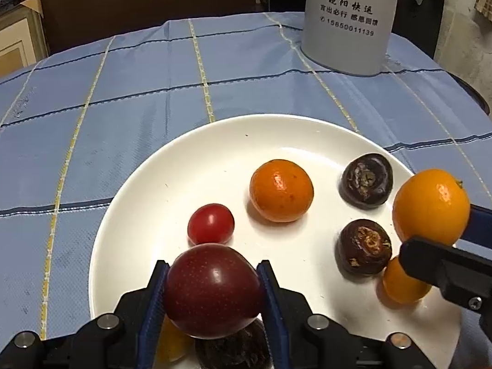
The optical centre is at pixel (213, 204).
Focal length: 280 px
Input: Please state where the dark red plum is relative to the camera as three numbers (x, y, z) in m, using axes x right, y down, z forward.
Output: (0.001, 0.032, 0.090)
Input: Tell me the x, y and z of the tangerine as seen from the camera, in m, with x right, y down, z forward.
Output: (0.045, -0.006, 0.178)
